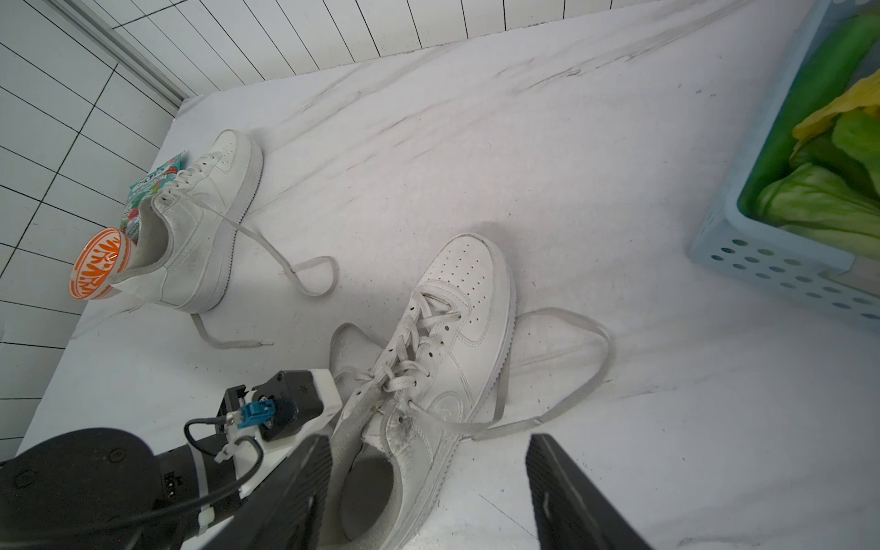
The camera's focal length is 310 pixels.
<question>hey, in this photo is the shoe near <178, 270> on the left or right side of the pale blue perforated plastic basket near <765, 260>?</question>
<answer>left</answer>
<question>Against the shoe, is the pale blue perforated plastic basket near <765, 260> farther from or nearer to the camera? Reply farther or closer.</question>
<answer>closer</answer>
